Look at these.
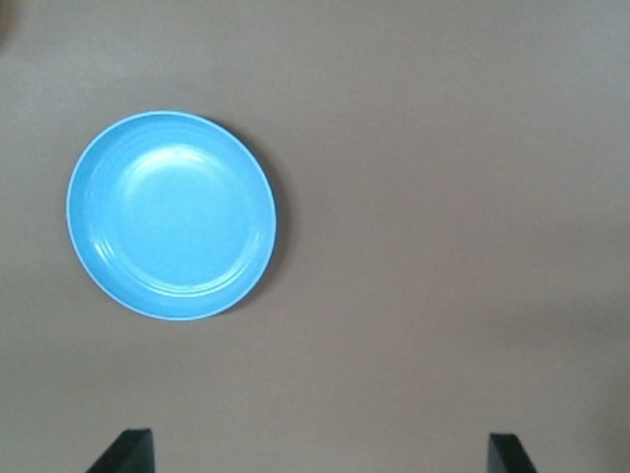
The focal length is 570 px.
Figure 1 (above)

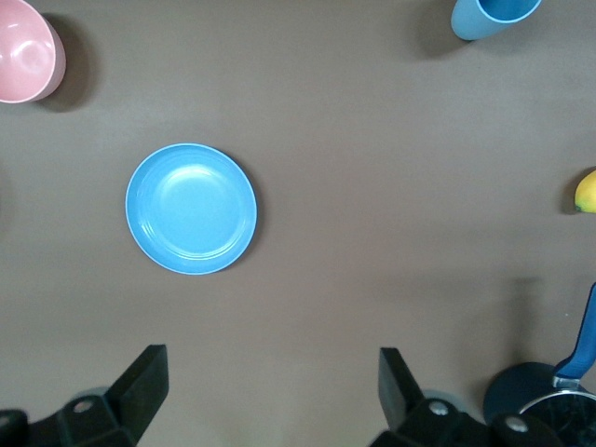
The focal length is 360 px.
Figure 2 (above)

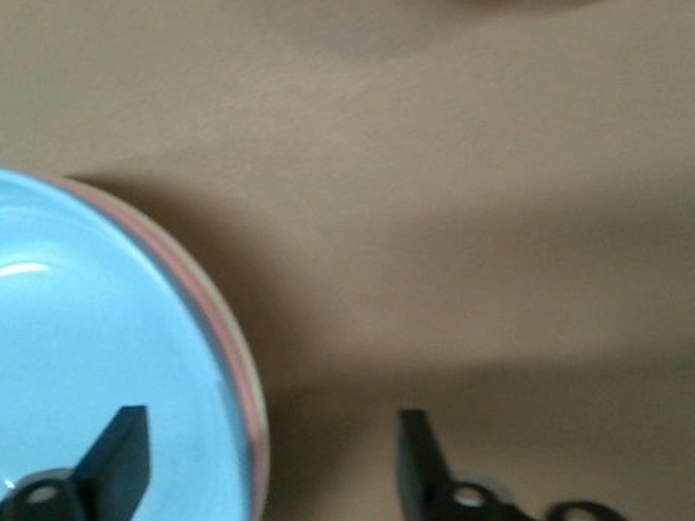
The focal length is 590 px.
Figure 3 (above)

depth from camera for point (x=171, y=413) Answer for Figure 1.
The camera is 614mm from point (x=171, y=413).
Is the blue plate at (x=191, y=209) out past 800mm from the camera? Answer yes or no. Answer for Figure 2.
No.
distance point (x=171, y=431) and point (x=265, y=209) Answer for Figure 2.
About 442mm, straight-line.
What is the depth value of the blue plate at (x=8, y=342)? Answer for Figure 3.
About 242mm from the camera.
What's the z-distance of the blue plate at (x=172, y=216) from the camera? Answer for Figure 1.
About 565mm from the camera.
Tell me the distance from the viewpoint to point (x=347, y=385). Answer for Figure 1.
Roughly 586mm from the viewpoint.
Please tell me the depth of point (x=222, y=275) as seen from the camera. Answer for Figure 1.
Somewhere near 567mm.
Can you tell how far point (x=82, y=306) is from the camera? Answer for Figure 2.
The depth is 601mm.
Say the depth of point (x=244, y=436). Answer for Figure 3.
Depth: 188mm.
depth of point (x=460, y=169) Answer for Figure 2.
Estimated at 538mm.
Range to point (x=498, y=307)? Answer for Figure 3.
Its depth is about 218mm.
